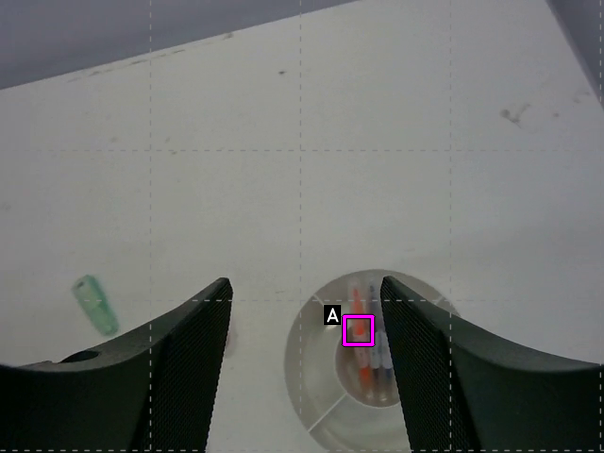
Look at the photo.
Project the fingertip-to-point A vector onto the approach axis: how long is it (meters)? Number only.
0.034
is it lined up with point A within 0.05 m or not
no
